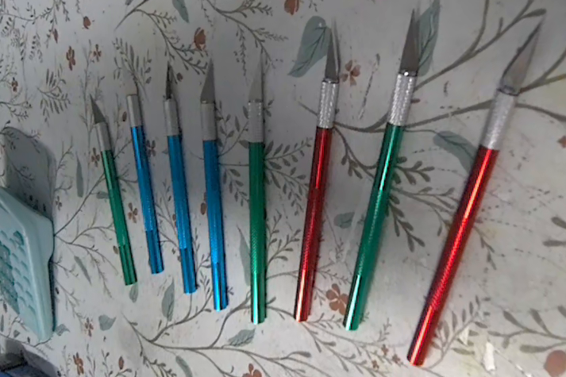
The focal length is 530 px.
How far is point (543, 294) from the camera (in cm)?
19.2
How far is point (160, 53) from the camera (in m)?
0.34
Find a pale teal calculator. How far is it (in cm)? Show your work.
Location: (17, 229)
Endpoints: (2, 188), (51, 335)
Span in pixels = √((51 - 2)² + (335 - 188)²) = 155 px
Real span ≈ 13.5 cm
Distance = focal length × real span / span in pixels = 530 × 13.5 / 155 = 46.2 cm
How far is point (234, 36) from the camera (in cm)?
29.2
